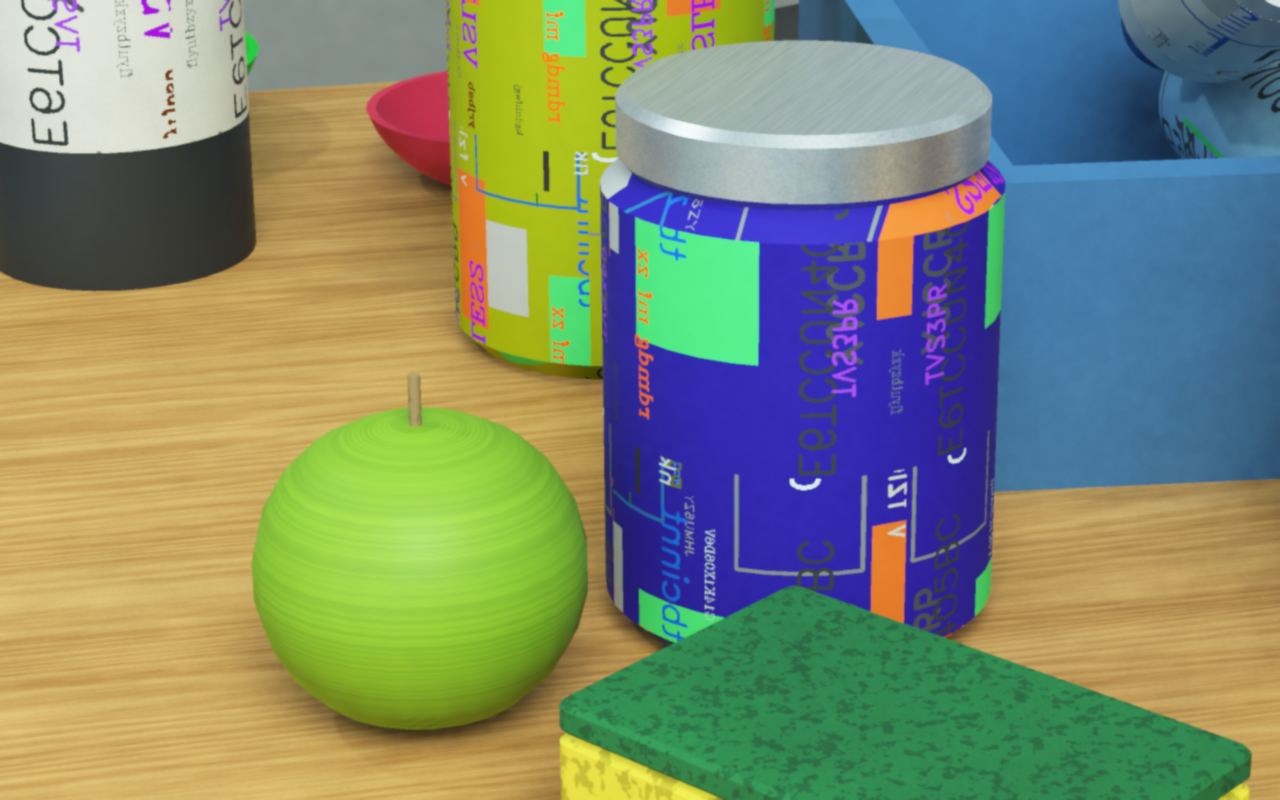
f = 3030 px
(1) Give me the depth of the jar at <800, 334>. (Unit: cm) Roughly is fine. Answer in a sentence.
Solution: The jar at <800, 334> sits about 58 cm away.
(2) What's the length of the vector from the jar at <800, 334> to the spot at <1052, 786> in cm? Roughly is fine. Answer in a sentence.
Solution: I get 12 cm.
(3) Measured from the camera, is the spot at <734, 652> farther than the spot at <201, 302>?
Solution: nope
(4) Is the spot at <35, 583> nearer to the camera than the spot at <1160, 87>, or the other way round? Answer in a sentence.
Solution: It's the spot at <35, 583>.
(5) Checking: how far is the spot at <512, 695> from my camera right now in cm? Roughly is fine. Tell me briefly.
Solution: Around 58 cm.
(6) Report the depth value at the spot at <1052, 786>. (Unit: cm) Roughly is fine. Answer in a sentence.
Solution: It's 51 cm away.
